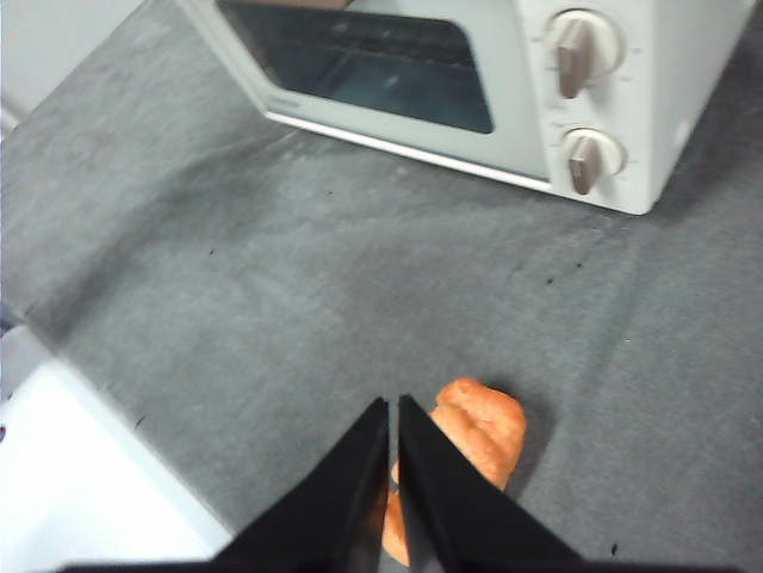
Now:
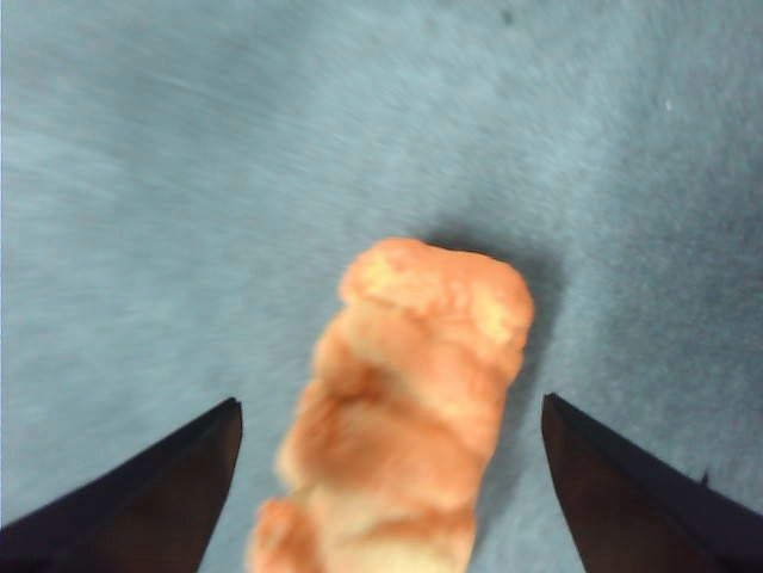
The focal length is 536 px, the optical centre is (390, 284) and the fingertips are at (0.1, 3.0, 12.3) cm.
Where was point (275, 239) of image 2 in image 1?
[410, 370]
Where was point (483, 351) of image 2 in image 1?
[494, 436]
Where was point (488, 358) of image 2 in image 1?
[495, 440]
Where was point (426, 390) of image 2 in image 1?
[464, 447]
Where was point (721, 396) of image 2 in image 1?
[631, 503]
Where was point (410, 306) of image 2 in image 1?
[466, 409]
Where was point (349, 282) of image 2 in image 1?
[441, 395]
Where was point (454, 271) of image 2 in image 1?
[489, 397]
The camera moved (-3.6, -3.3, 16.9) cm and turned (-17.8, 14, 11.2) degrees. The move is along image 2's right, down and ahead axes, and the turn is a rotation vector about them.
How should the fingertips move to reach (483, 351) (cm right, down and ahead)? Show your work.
Match in image 1: (494, 436)
Lens distortion: small
Without the rotation = (494, 436) rotated by (17.8, -14, -11.2) degrees = (370, 255)
Shift in x = 370 - 483 = -113 px
Pixels from centre = 370 - 390 = -20 px
Depth = (focal length * move right - pixels from centre * move ahead) / shift = (536 * (-3.6) - (-20) * 16.9) / (-113) = (-1929.6 - (-338)) / (-113) = -1591.6 / (-113) = 14.1 cm
Right of the camera = (x - centre x) * depth / focal length = (483 - 390) * 14.1 / 536 = 2.4 cm
Down from the camera = (y - centre y) * depth / focal length = (351 - 284) * 14.1 / 536 = 1.8 cm
Offset = (right, down, depth) - fingertips = (2.4, 1.8, 14.1) - (0.1, 3.0, 12.3) = (2.3, -1.2, 1.8) cm
Would closing now pinch that exact spot? no
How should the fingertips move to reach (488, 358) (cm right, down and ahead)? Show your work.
Match in image 1: (495, 440)
Lens distortion: small
Without the rotation = (495, 440) rotated by (17.8, -14, -11.2) degrees = (372, 259)
Shift in x = 372 - 488 = -116 px
Pixels from centre = 372 - 390 = -18 px
Depth = (focal length * move right - pixels from centre * move ahead) / shift = (536 * (-3.6) - (-18) * 16.9) / (-116) = (-1929.6 - (-304.2)) / (-116) = -1625.4 / (-116) = 14.0 cm
Right of the camera = (x - centre x) * depth / focal length = (488 - 390) * 14.0 / 536 = 2.6 cm
Down from the camera = (y - centre y) * depth / focal length = (358 - 284) * 14.0 / 536 = 1.9 cm
Offset = (right, down, depth) - fingertips = (2.6, 1.9, 14.0) - (0.1, 3.0, 12.3) = (2.5, -1.1, 1.7) cm
Would closing now pinch that exact spot? no
